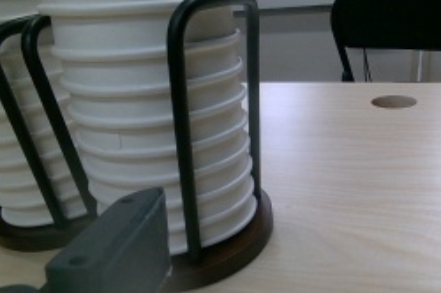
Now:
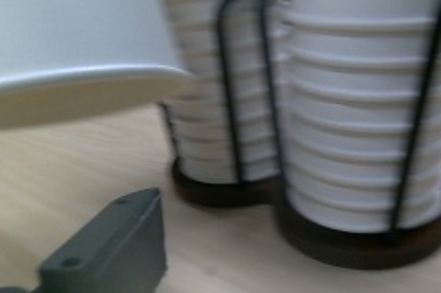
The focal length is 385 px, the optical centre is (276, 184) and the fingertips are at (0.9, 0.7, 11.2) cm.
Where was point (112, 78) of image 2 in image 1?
out of view
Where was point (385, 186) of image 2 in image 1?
[178, 207]
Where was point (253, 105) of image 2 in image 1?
[52, 141]
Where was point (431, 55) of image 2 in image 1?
[177, 80]
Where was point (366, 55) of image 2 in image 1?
[123, 84]
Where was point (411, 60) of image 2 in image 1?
[164, 86]
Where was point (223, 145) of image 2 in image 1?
[34, 185]
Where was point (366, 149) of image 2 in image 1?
[149, 173]
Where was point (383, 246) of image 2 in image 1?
[191, 266]
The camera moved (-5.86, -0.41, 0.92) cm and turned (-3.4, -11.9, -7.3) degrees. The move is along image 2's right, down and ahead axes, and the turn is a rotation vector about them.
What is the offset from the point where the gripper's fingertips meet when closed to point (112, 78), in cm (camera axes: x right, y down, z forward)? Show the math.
Match in image 1: out of view, so can't triangulate
Depth ≈ 12.4 cm
Right of the camera = (x - centre x) * depth / focal length = (112 - 276) * 12.4 / 385 = -5.3 cm
Down from the camera = (y - centre y) * depth / focal length = (78 - 184) * 12.4 / 385 = -3.4 cm
From the fingertips = (right, down, depth) - fingertips = (-5.3, -3.4, 12.4) - (0.9, 0.7, 11.2) = (-6.2, -4.1, 1.2) cm
Would closing now pinch that exact spot? no
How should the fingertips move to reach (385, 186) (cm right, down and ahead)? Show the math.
Match in image 1: (178, 207)
Lens distortion: small
Without the rotation = (178, 207) rotated by (3.4, 11.9, 7.3) degrees = (259, 177)
Shift in x = 259 - 385 = -126 px
Pixels from centre = 259 - 276 = -17 px
Depth = (focal length * move right - pixels from centre * move ahead) / shift = (385 * (-5.86) - (-17) * 0.92) / (-126) = (-2256.1 - (-15.64)) / (-126) = -2240.46 / (-126) = 17.8 cm
Right of the camera = (x - centre x) * depth / focal length = (385 - 276) * 17.8 / 385 = 5.0 cm
Down from the camera = (y - centre y) * depth / focal length = (186 - 184) * 17.8 / 385 = 0.1 cm
From the fingertips = (right, down, depth) - fingertips = (5.0, 0.1, 17.8) - (0.9, 0.7, 11.2) = (4.1, -0.6, 6.6) cm
Would closing now pinch that exact spot? no
